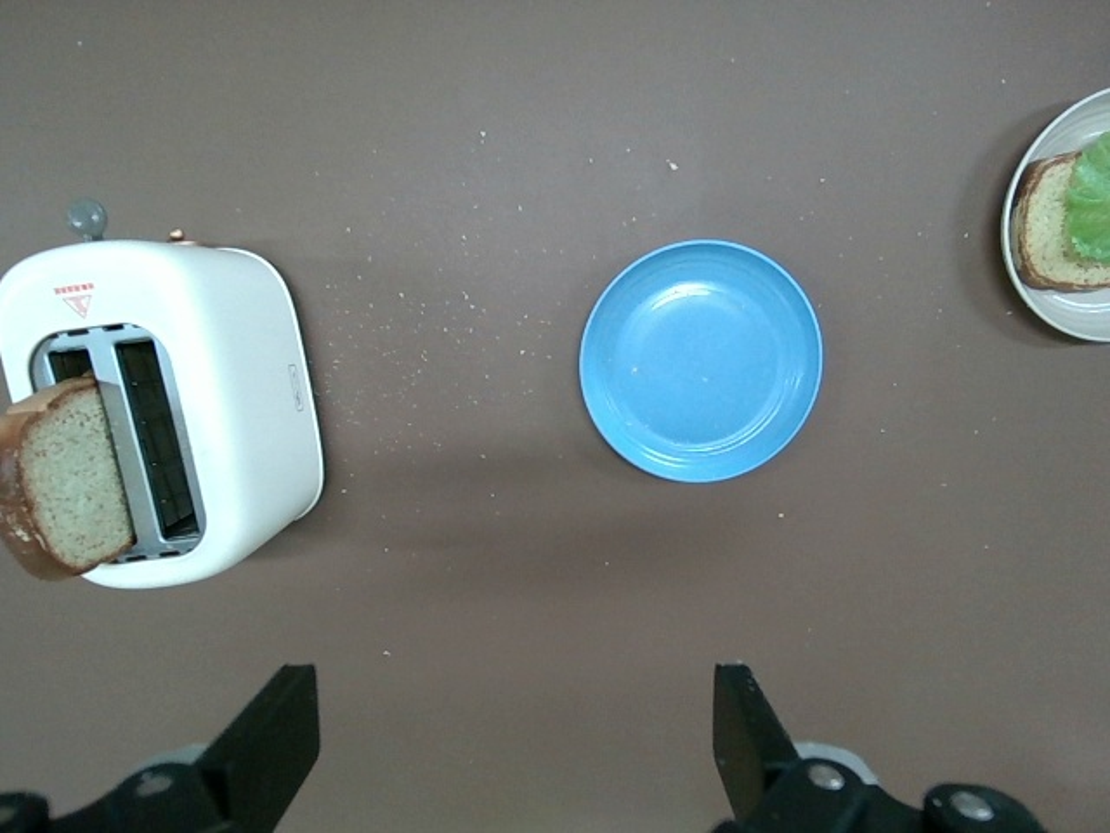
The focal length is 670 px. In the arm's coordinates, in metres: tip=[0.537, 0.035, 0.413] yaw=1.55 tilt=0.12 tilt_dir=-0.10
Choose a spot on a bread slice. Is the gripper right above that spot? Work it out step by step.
Bread slice: pixel (63, 498)
Where the gripper would land: (553, 395)
Gap right in the picture ≈ -0.271 m
Gap up in the picture ≈ -0.018 m
Picture right, in the arm's axes = (cos(yaw), sin(yaw)) = (cos(1.55), sin(1.55)) = (0.021, 1.000)
Picture up, in the arm's axes = (-sin(yaw), cos(yaw)) = (-1.000, 0.021)
Move = gap right · picture right + gap up · picture up = -0.271 · (0.021, 1.000) + (-0.018) · (-1.000, 0.021) = (0.012, -0.271) m
Target = tip + move = (0.537, 0.035) + (0.012, -0.271) = (0.549, -0.236) m
Distance to move = √(0.012² + (-0.271)²) = 0.271 m
Lined up (within 0.02 m)? 0.271 ≥ 0.02, so no
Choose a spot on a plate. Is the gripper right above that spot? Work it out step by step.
Plate: pixel (699, 363)
Where the gripper would land: (553, 395)
Gap right in the picture ≈ 0.123 m
Gap up in the picture ≈ 0.026 m
Picture right, in the arm's axes = (cos(yaw), sin(yaw)) = (cos(1.55), sin(1.55)) = (0.021, 1.000)
Picture up, in the arm's axes = (-sin(yaw), cos(yaw)) = (-1.000, 0.021)
Move = gap right · picture right + gap up · picture up = 0.123 · (0.021, 1.000) + 0.026 · (-1.000, 0.021) = (-0.023, 0.124) m
Target = tip + move = (0.537, 0.035) + (-0.023, 0.124) = (0.514, 0.159) m
Distance to move = √((-0.023)² + 0.124²) = 0.126 m
Lined up (within 0.02 m)? 0.126 ≥ 0.02, so no
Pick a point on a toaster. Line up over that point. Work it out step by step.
Toaster: pixel (182, 328)
Where the gripper would land: (553, 395)
Gap right in the picture ≈ -0.221 m
Gap up in the picture ≈ 0.072 m
Picture right, in the arm's axes = (cos(yaw), sin(yaw)) = (cos(1.55), sin(1.55)) = (0.021, 1.000)
Picture up, in the arm's axes = (-sin(yaw), cos(yaw)) = (-1.000, 0.021)
Move = gap right · picture right + gap up · picture up = -0.221 · (0.021, 1.000) + 0.072 · (-1.000, 0.021) = (-0.077, -0.219) m
Target = tip + move = (0.537, 0.035) + (-0.077, -0.219) = (0.460, -0.184) m
Distance to move = √((-0.077)² + (-0.219)²) = 0.232 m
Lined up already (within 0.02 m)? 0.232 ≥ 0.02, so no
